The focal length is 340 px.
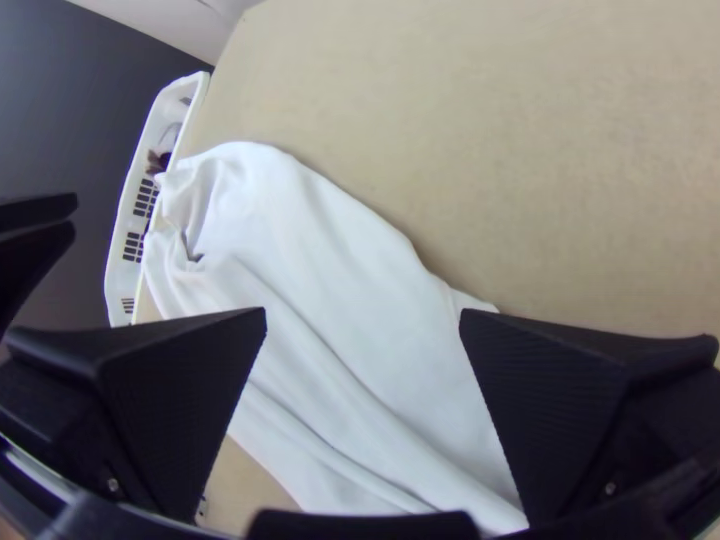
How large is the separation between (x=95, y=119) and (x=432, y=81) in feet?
4.35

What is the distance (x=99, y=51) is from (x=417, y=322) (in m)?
1.46

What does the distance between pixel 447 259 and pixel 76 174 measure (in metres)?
1.35

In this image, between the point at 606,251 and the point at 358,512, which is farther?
the point at 358,512

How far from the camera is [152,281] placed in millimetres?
319

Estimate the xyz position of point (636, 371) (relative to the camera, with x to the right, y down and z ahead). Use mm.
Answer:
(44, 18, 40)

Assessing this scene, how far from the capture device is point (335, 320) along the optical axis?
195mm

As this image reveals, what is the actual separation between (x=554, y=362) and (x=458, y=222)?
0.13 meters

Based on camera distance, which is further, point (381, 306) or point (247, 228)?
point (247, 228)

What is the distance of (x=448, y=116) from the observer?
0.19 meters

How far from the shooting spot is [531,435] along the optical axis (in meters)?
0.07

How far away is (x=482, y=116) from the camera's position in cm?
17.5

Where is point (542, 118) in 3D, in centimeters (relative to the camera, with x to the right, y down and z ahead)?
(9.9, -7.9, 15.3)

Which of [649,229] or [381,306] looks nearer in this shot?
[649,229]

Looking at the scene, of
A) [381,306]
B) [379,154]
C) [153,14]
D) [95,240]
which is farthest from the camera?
[95,240]

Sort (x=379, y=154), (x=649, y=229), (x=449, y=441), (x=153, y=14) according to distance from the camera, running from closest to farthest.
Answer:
(x=649, y=229), (x=449, y=441), (x=379, y=154), (x=153, y=14)

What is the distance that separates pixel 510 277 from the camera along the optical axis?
0.528 feet

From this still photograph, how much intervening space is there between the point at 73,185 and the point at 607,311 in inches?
56.58

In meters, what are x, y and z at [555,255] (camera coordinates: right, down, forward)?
(0.094, -0.005, 0.147)

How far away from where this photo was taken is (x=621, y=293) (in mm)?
125

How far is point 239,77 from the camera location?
0.38 meters

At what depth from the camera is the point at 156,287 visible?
1.013 ft

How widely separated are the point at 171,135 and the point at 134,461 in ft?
2.20
